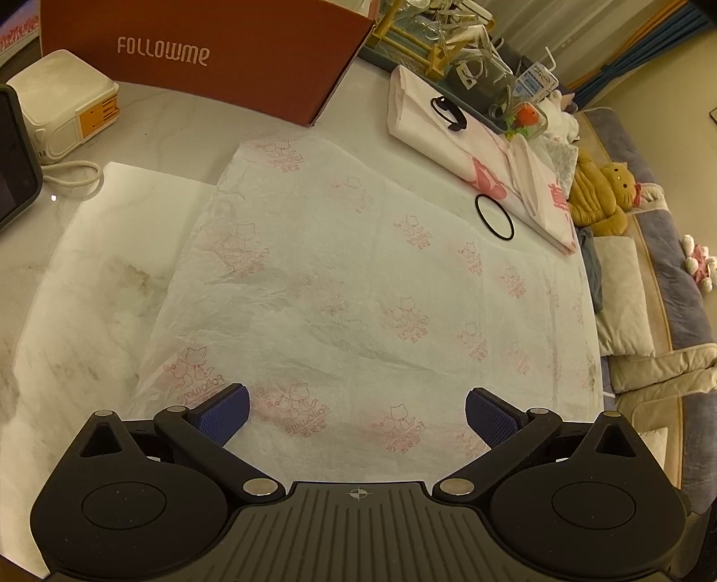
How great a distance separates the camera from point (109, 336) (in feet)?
0.427

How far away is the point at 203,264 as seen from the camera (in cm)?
16.4

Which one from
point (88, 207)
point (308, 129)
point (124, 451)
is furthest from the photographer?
point (308, 129)

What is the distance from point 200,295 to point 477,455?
0.198 meters

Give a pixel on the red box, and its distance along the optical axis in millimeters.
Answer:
[201, 49], 160 millimeters

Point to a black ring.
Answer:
(494, 216)

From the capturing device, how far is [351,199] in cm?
22.5

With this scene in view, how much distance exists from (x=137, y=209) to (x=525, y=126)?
1.696 feet

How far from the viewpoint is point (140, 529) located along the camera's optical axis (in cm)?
4.2

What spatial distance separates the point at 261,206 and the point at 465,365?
0.171 m

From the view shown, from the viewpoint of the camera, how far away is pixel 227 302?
16.4 cm

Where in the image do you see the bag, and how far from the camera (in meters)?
(340,278), 0.200 meters

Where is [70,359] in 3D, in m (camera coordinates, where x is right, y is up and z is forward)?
(-0.138, -0.023, 0.116)

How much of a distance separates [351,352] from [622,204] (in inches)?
61.38

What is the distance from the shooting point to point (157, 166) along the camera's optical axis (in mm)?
167

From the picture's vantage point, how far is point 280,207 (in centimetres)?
19.8

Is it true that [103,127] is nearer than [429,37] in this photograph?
Yes

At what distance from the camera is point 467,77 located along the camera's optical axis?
0.359 metres

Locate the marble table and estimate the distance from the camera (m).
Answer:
(148, 117), 0.173 m

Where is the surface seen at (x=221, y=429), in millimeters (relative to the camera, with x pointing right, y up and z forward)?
(-47, -41, 104)

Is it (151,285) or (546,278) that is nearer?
(151,285)
